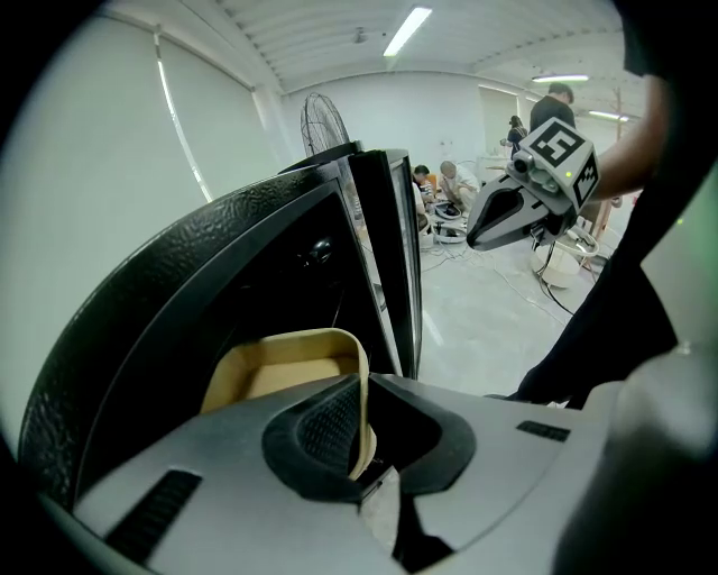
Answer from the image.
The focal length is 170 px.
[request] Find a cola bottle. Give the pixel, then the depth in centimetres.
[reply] I can't find the cola bottle in this picture.
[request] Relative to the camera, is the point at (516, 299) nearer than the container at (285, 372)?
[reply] No.
